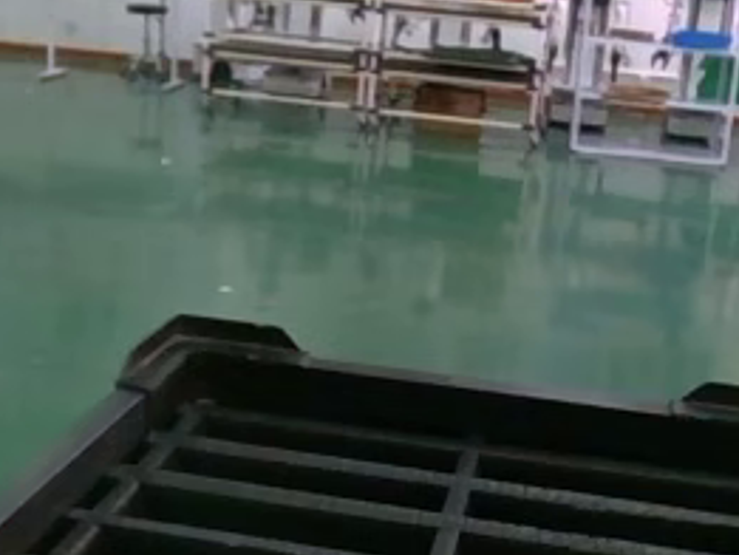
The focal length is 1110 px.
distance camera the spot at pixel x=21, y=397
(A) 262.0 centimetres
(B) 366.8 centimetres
(A) 262.0 centimetres
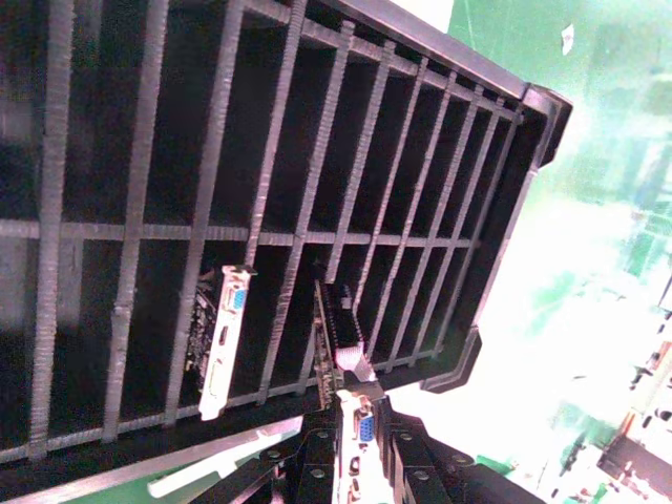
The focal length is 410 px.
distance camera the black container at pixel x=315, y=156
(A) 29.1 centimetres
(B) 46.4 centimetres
(A) 29.1 centimetres
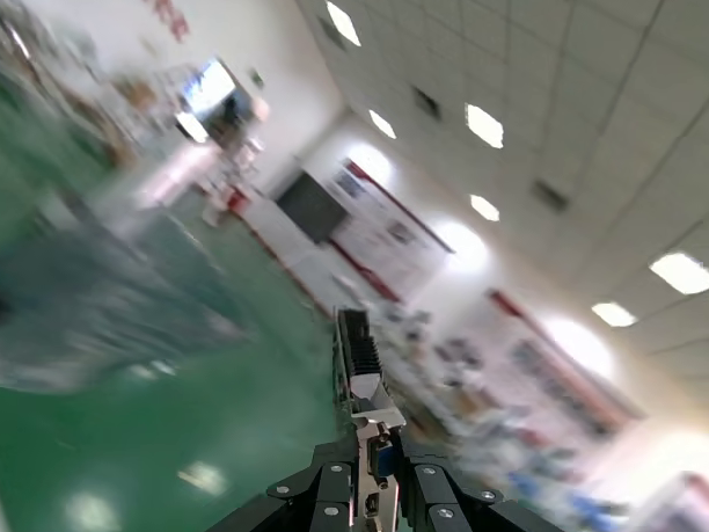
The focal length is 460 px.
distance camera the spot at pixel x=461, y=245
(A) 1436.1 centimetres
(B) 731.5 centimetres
(B) 731.5 centimetres
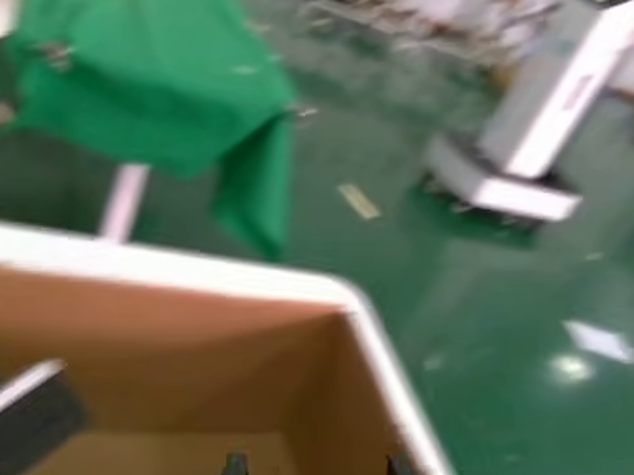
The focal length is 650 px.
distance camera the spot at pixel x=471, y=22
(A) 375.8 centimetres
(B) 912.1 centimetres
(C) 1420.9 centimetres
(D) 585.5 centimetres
(D) 585.5 centimetres
